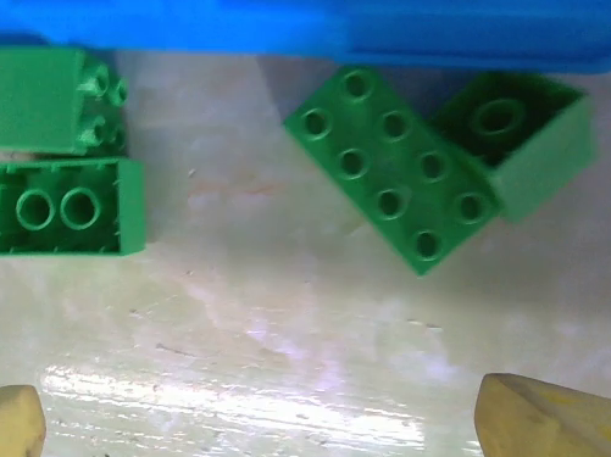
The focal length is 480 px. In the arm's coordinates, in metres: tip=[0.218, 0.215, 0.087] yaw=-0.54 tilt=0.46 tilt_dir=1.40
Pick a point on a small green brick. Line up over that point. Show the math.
Small green brick: at (516, 126)
Going straight down, the gripper lands at: (294, 319)
Error right in the image ≈ 0.066 m
Error up in the image ≈ 0.059 m
Image right, in the arm's axes = (cos(yaw), sin(yaw)) = (cos(-0.54), sin(-0.54)) = (0.858, -0.514)
Image up, in the arm's axes = (-sin(yaw), cos(yaw)) = (0.514, 0.858)
Move = error right × image right + error up × image up = 0.066 × (0.858, -0.514) + 0.059 × (0.514, 0.858) = (0.087, 0.017) m
New position = tip + move = (0.218, 0.215) + (0.087, 0.017) = (0.305, 0.232) m
Length of the move = √(0.087² + 0.017²) = 0.089 m
Lined up already (within 0.02 m)? 0.089 ≥ 0.02, so no
